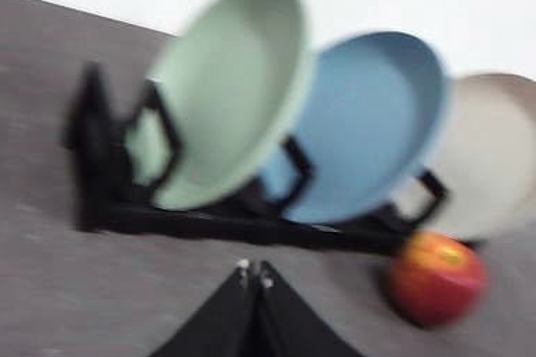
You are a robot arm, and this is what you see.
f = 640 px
Pushed sideways the long way to the frame's border, which border does the apple hit, left or right? Answer: left
In the picture, is moving to the black plate rack @ (114,203) from the centre a move away from or towards the left edge? Answer: towards
Is 'go right' good advice for getting the gripper to the apple, judging by the camera view? Answer: yes
